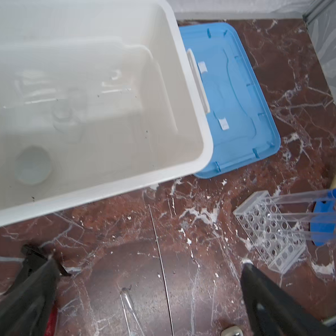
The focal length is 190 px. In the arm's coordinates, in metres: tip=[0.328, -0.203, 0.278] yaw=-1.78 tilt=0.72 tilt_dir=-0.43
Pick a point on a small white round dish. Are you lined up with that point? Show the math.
Small white round dish: at (33, 164)
Spot straight below the gripper: (118, 232)
Error right in the image ≈ -0.149 m
Error up in the image ≈ 0.108 m
Image right, in the arm's axes = (cos(yaw), sin(yaw)) = (cos(-1.78), sin(-1.78)) = (-0.208, -0.978)
Image up, in the arm's axes = (-sin(yaw), cos(yaw)) = (0.978, -0.208)
Move = error right × image right + error up × image up = -0.149 × (-0.208, -0.978) + 0.108 × (0.978, -0.208) = (0.137, 0.123) m
Goal = tip + move = (0.328, -0.203) + (0.137, 0.123) = (0.465, -0.080) m
Distance to move = √(0.137² + 0.123²) = 0.184 m
Lined up (within 0.02 m)? 0.184 ≥ 0.02, so no
